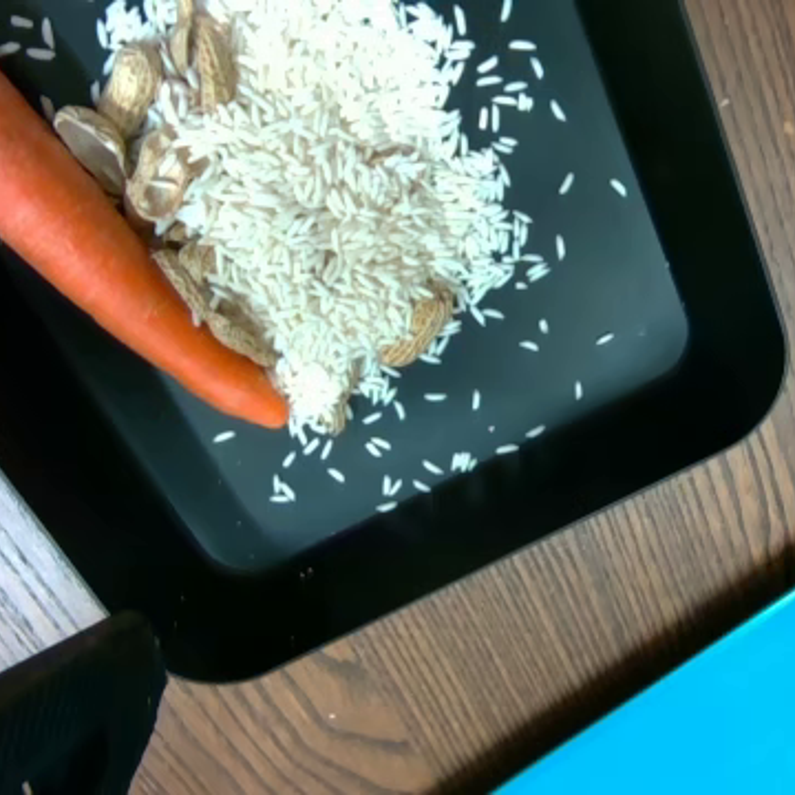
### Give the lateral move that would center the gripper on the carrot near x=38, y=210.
10.6cm left

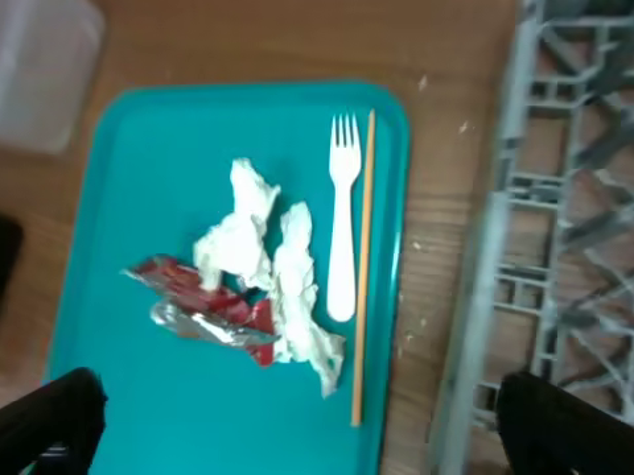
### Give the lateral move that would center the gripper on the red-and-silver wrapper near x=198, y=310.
7.3cm left

